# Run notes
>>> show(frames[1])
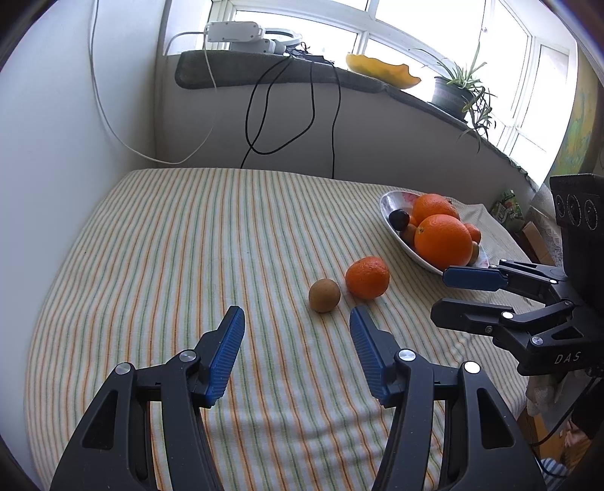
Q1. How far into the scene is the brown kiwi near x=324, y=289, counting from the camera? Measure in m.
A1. 0.174 m.

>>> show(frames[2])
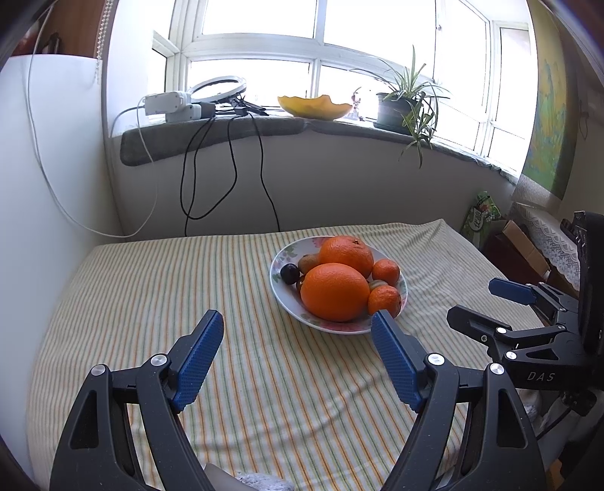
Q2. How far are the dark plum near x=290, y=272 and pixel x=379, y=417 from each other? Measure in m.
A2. 0.189 m.

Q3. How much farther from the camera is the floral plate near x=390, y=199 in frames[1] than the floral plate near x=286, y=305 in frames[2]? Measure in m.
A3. 0.055 m.

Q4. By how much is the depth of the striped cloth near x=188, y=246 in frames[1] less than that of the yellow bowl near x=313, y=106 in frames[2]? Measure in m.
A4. 0.234 m.

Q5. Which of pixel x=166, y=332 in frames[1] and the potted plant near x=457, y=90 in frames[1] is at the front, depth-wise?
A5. Pixel x=166, y=332 in frames[1].

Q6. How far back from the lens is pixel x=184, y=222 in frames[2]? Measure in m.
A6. 0.482 m.

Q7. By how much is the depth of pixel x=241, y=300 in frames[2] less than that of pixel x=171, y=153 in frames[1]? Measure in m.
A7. 0.124 m.

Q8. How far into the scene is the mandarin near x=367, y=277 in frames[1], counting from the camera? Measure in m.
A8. 0.178 m.

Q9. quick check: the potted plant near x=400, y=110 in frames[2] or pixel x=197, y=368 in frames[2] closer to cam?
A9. Pixel x=197, y=368 in frames[2].

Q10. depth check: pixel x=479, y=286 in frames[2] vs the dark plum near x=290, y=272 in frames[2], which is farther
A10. Pixel x=479, y=286 in frames[2].

